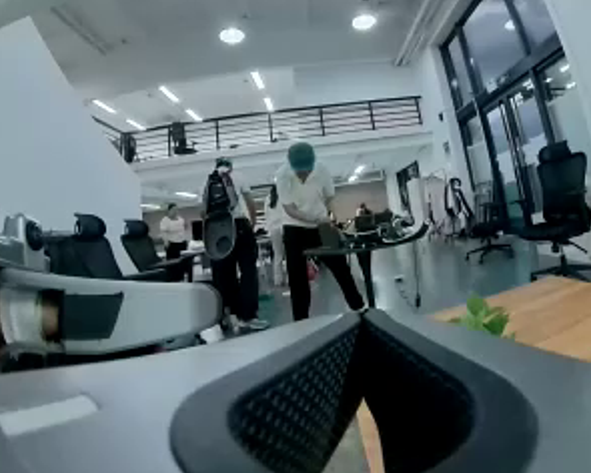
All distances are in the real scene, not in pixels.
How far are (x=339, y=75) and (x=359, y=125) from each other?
1375 mm

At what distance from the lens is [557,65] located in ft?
8.30

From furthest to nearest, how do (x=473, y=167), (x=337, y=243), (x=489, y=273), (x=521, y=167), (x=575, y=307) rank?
1. (x=473, y=167)
2. (x=521, y=167)
3. (x=489, y=273)
4. (x=337, y=243)
5. (x=575, y=307)

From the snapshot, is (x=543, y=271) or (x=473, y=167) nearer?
(x=543, y=271)

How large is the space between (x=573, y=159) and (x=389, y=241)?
74.77 inches

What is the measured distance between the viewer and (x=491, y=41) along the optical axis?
12.263 feet

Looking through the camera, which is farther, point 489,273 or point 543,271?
point 489,273

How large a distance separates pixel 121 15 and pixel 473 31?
7.02 m

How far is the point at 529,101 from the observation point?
10.821ft

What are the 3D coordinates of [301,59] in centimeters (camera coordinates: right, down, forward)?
(-0.6, -400.7, 619.1)

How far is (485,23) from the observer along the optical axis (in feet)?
12.21

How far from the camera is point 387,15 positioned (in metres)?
5.08

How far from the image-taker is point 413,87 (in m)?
6.41

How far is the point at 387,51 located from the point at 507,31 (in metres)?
3.34

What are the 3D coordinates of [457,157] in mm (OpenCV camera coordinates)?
(3348, -1569, 5510)

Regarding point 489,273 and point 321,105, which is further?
point 321,105

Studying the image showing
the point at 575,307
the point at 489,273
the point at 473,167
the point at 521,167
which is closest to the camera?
the point at 575,307

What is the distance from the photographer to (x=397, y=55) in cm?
608.5

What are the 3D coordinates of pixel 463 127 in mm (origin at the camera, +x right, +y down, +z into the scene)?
(3516, -2231, 5401)

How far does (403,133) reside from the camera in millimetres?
6311

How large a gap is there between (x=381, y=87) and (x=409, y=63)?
102.6 cm

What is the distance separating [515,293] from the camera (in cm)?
106.6

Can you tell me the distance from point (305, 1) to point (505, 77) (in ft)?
13.63
